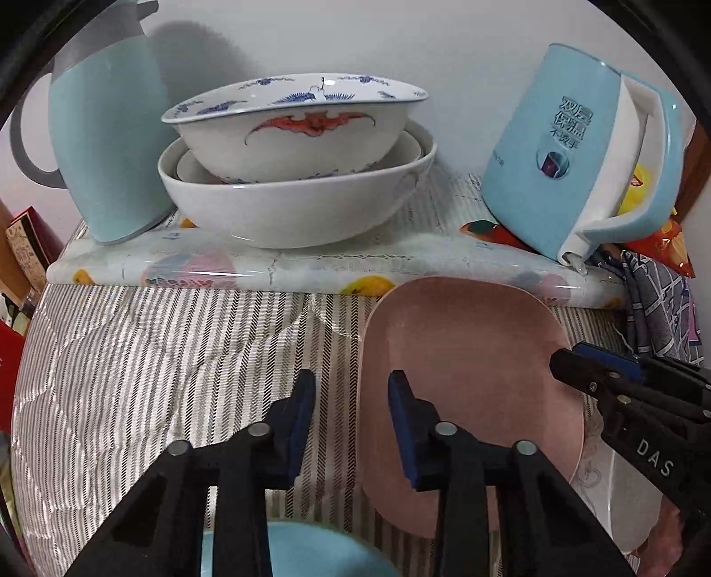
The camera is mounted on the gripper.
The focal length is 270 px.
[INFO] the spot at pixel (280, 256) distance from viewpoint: 16 centimetres
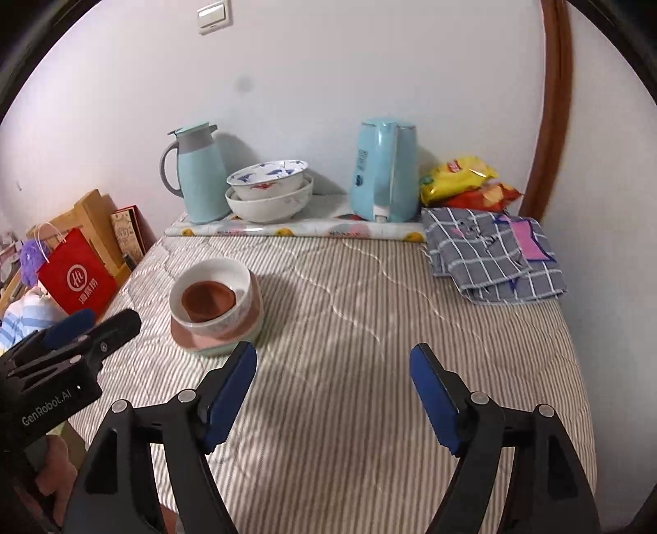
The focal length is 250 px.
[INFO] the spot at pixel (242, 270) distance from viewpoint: 32 centimetres
